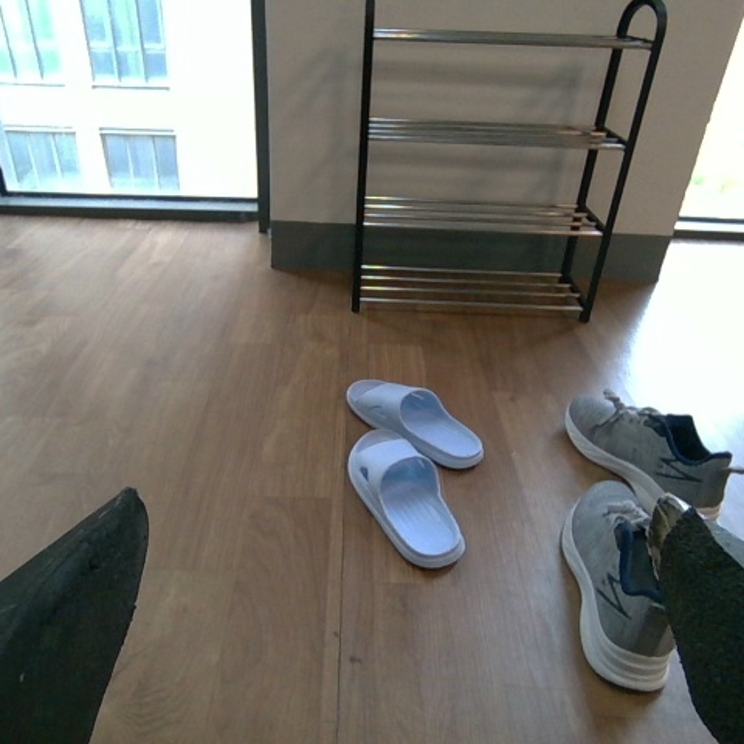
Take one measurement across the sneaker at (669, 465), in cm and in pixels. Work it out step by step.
True span ≈ 23.8 cm
Opposite edges: (593, 397), (719, 509)
Span in pixels = sqrt((719 - 593)^2 + (509 - 397)^2) = 169 px
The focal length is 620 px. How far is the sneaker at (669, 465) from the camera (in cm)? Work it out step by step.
Depth = focal length * true span / span in pixels = 620 * 23.8 / 169 = 87.3 cm
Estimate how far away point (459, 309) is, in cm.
132.1
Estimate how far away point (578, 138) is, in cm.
125.7
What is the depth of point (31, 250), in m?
1.601
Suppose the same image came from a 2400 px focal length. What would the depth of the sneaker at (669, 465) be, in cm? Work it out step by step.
Depth = focal length * true span / span in pixels = 2400 * 23.8 / 169 = 338.0 cm
